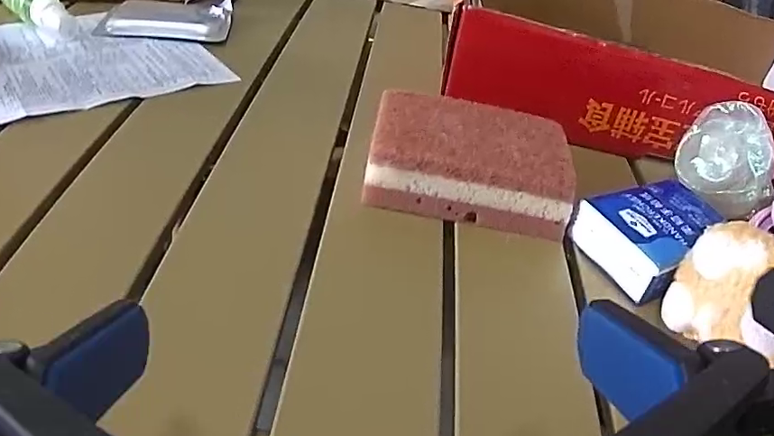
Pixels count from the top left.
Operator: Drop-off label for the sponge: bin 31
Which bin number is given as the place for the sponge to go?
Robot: The sponge should go in bin 31.
Operator: From the image, estimate how long the pink sponge at pixel [466, 166] really is. Use a full sentence.
Robot: Physically, the pink sponge at pixel [466, 166] is about 9.9 cm in length.
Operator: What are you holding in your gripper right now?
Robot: Nothing
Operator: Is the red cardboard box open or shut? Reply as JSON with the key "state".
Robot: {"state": "open"}
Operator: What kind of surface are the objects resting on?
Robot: A tan slatted tabletop
